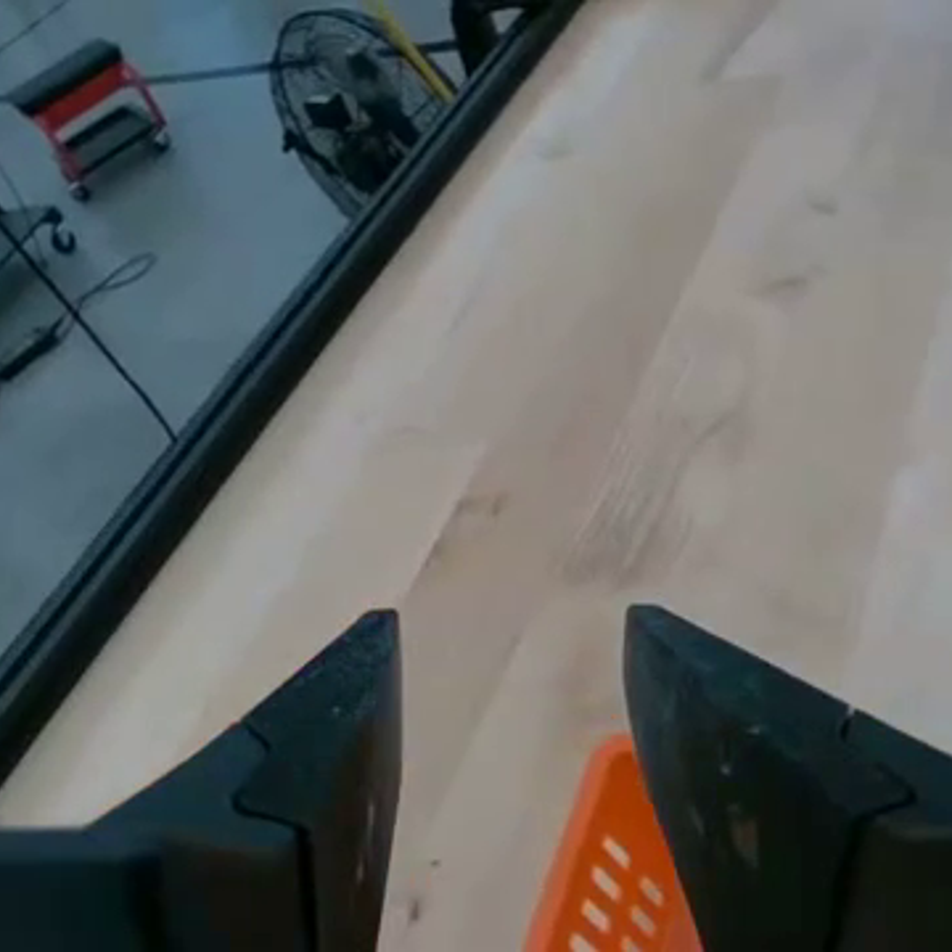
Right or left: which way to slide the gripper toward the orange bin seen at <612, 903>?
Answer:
right
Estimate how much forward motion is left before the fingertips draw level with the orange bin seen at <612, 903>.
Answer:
4.8 cm
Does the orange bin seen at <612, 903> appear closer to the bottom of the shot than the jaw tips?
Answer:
yes
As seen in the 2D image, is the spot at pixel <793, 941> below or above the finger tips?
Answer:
below
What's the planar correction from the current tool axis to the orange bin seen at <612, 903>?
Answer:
right 3.0 cm, down 9.5 cm
